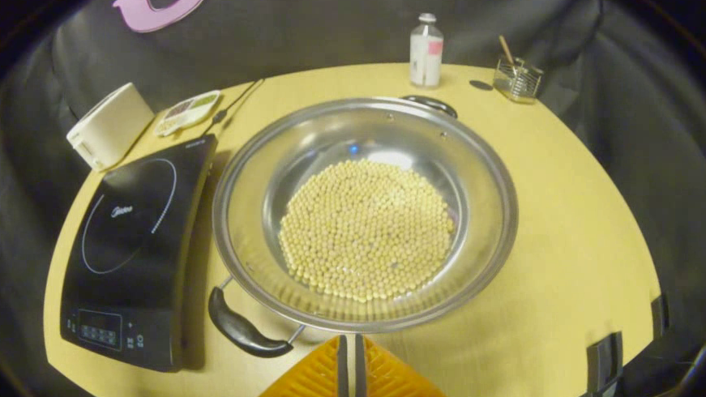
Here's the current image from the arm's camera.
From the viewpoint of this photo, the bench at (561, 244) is 24 cm away.
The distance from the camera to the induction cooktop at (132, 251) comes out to 22 cm.
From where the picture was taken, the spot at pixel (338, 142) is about 32 cm away.
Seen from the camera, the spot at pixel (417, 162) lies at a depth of 30 cm.
